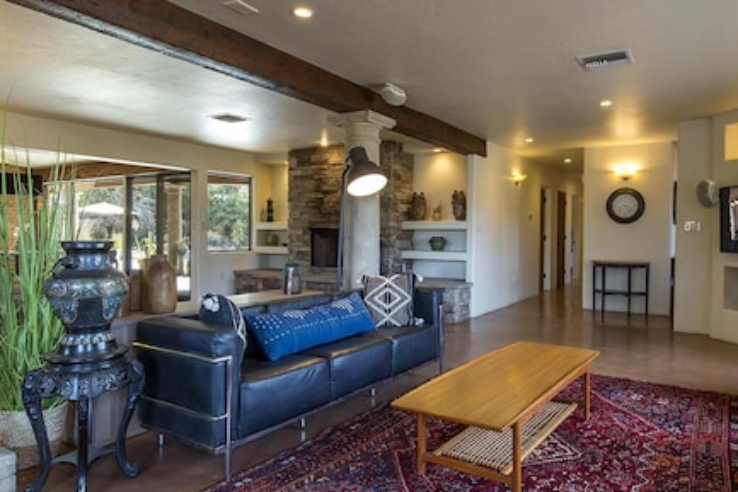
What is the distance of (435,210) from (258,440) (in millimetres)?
5484

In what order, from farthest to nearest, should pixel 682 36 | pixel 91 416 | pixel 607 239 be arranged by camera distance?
pixel 607 239
pixel 682 36
pixel 91 416

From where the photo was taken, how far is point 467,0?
2974 mm

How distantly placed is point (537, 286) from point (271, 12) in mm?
7584

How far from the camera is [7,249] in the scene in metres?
2.71

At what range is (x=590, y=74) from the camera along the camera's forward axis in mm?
4162

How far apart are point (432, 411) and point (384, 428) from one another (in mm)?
908

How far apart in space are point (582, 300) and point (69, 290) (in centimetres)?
778

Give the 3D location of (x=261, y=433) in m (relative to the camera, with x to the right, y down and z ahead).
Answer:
(-0.54, 0.96, 2.71)

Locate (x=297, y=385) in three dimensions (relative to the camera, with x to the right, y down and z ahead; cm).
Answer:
(-38, 77, 289)

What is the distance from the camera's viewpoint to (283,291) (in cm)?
415

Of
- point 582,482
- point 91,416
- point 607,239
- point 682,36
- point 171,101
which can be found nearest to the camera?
point 582,482

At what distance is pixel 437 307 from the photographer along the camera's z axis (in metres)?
4.15

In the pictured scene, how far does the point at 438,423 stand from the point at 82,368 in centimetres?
196

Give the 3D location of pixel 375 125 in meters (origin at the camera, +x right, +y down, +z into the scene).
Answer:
(0.08, -1.13, 4.94)

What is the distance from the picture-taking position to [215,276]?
29.0ft

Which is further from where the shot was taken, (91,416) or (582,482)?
(91,416)

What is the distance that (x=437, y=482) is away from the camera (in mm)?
2443

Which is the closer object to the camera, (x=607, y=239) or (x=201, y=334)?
(x=201, y=334)

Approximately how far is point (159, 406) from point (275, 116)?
4142mm

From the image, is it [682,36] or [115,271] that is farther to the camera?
[682,36]

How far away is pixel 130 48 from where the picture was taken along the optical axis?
13.4 ft

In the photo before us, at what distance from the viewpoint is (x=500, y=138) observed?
7187 mm
